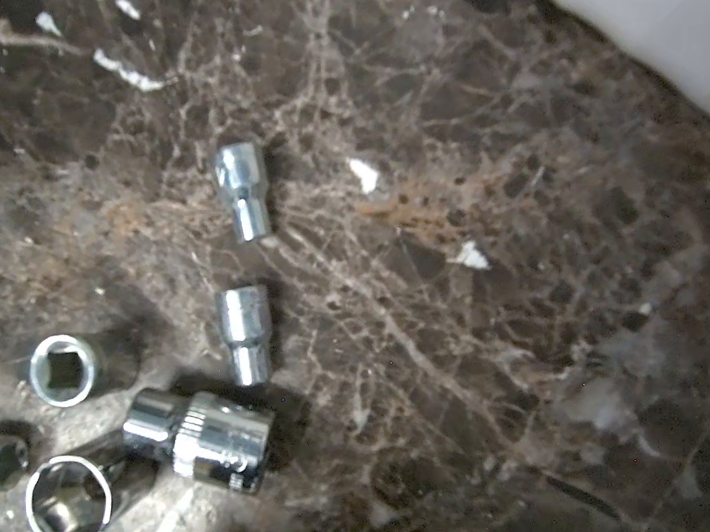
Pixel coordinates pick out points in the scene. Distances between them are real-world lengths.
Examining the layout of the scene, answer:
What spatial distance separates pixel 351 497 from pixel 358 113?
0.079 m

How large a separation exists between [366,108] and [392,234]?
0.026 metres

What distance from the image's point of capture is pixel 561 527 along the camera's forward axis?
97 millimetres

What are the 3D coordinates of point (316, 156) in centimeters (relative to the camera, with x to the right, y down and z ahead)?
(-0.9, -2.2, 10.4)

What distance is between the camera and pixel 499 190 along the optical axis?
0.343 feet

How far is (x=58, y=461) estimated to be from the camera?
75mm

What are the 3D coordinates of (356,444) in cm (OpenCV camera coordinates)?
(0.0, 3.7, 9.7)

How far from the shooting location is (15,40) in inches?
4.13

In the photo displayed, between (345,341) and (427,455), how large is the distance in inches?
1.15

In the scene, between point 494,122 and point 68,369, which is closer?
point 68,369

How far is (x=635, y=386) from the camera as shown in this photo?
0.331 ft

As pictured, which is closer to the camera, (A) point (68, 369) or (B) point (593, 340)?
(A) point (68, 369)

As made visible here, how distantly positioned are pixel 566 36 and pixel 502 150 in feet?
0.086

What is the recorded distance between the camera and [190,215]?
102 mm

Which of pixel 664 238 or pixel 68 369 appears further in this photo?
pixel 664 238

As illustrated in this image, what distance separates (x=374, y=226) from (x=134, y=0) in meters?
0.073

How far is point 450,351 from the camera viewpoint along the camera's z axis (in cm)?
10.0

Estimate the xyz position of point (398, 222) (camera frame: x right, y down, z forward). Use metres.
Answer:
(0.009, -0.008, 0.103)

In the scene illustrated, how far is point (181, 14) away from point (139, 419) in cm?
8.4

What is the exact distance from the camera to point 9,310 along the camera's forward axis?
97 millimetres

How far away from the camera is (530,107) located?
107 millimetres
